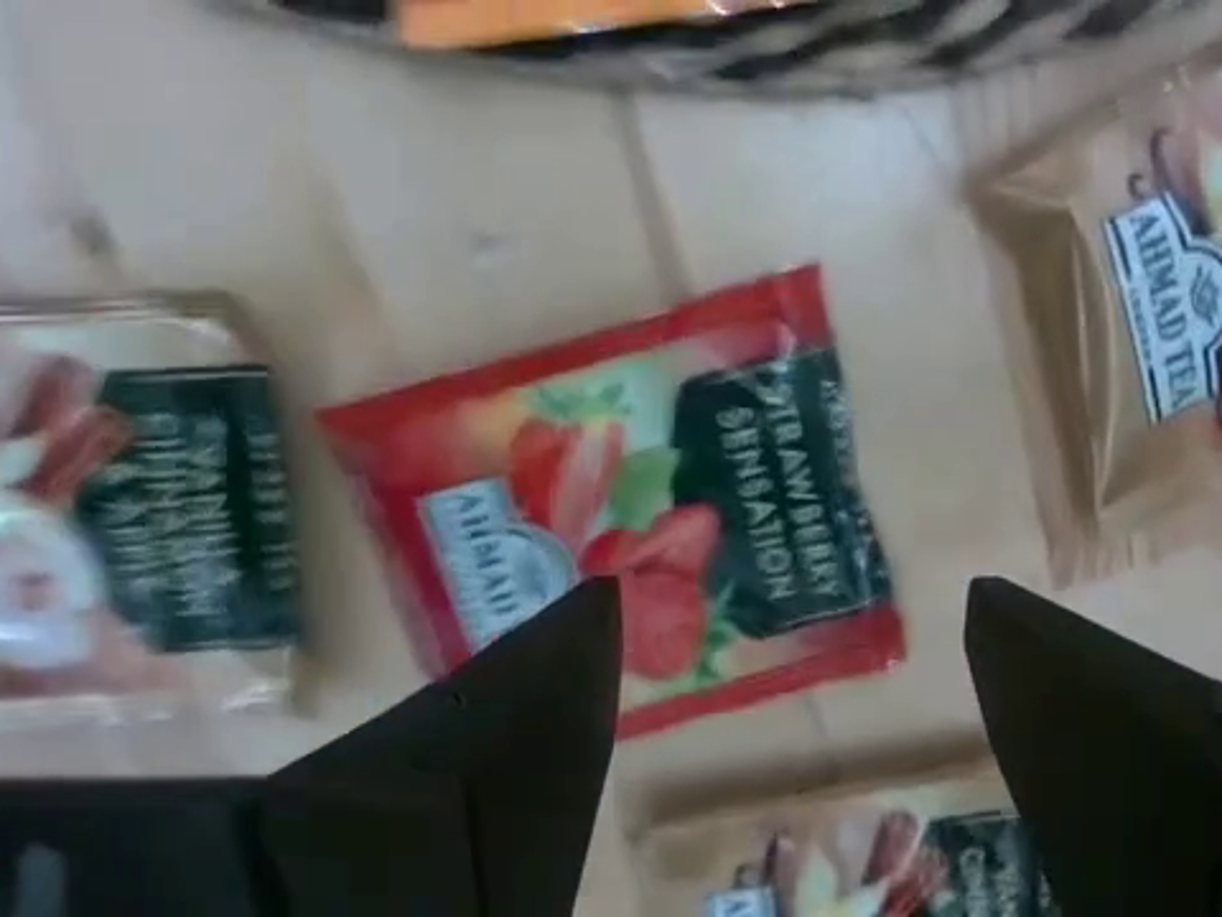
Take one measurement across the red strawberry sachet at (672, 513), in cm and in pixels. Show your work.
Physical span: about 7.2 cm
Edges: (401, 589), (853, 464)
Apparent span = sqrt((853 - 401)^2 + (589 - 464)^2) = 469 px
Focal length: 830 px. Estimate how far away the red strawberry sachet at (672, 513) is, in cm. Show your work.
Depth = focal length * physical span / apparent span = 830 * 7.2 / 469 = 12.7 cm
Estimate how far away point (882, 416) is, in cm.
12.7
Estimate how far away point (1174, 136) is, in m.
0.114
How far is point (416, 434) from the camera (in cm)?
12.1
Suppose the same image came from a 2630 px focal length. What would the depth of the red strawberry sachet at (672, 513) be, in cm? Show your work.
Depth = focal length * physical span / apparent span = 2630 * 7.2 / 469 = 40.4 cm
